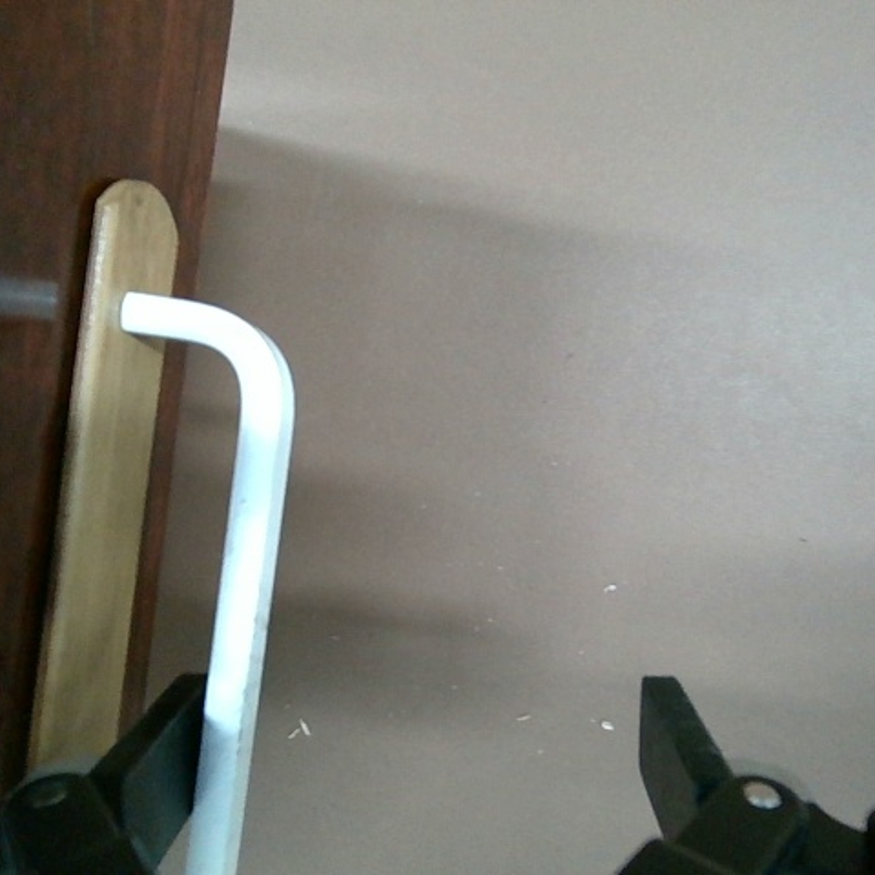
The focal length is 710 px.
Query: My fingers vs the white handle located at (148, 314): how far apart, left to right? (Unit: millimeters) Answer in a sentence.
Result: Compared with the fingertips, the white handle located at (148, 314) sits off to the side by 52 millimeters to the left.
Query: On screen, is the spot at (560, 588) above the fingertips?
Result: Yes.
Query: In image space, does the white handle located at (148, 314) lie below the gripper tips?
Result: No.
